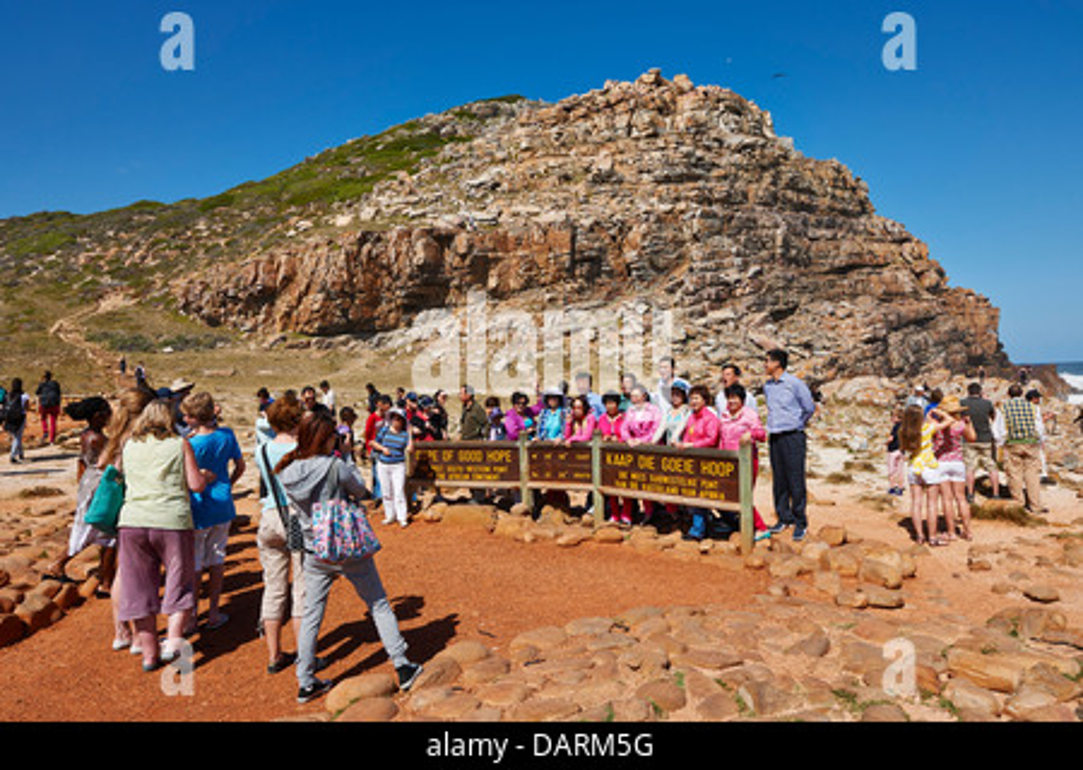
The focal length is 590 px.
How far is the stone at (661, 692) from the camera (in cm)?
431.4
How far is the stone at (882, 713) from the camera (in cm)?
397.3
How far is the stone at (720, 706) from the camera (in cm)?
416.8
